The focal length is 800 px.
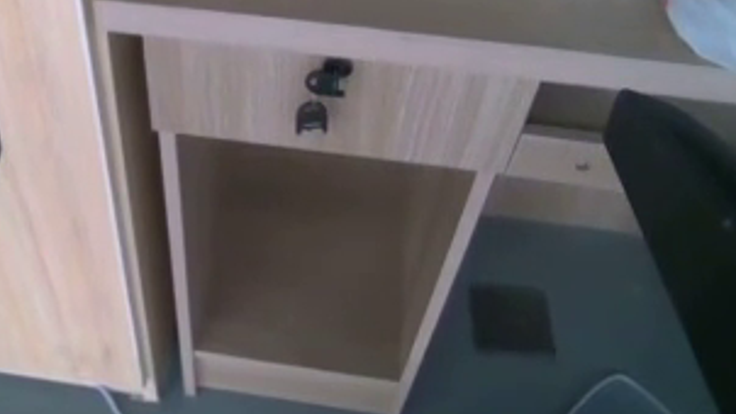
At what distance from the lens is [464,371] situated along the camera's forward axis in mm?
1154

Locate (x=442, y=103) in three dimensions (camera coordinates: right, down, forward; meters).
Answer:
(0.053, -0.077, 0.611)

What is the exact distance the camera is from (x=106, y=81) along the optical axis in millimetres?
583

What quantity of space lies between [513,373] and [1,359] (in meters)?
0.687

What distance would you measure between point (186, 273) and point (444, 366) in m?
0.462

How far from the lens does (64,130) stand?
0.614 m

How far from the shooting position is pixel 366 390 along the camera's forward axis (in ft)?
3.391

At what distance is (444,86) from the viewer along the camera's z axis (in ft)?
1.948

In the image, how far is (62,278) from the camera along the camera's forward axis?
78.5 cm

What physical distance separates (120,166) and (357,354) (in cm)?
46.4

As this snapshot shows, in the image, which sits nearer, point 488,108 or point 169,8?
point 169,8

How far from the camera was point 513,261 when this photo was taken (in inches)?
49.67

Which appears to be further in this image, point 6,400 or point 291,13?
point 6,400

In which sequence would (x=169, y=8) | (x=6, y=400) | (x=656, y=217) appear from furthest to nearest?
(x=6, y=400), (x=169, y=8), (x=656, y=217)

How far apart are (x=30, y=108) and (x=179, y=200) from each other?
0.180 m

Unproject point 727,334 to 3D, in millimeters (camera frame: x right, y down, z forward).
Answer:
(44, 16, 109)

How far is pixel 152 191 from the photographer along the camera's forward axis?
75.8cm

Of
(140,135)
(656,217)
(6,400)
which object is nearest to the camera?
(656,217)

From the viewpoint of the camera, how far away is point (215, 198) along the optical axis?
0.987 metres

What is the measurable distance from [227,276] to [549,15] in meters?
0.607

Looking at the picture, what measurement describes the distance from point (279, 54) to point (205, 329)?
0.529 m

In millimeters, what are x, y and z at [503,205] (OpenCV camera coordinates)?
(203, -2, 1291)
